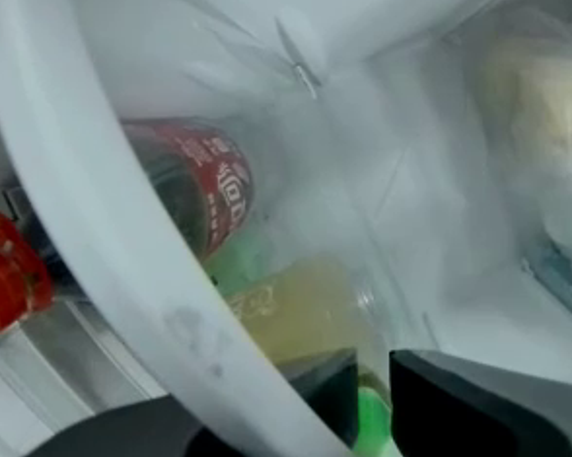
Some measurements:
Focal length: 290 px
* **measured depth of the point at <393, 72> (centimetres):** 33
* **measured depth of the point at <532, 327> (centimetres):** 29
* **measured depth of the point at <388, 193> (centimetres):** 39
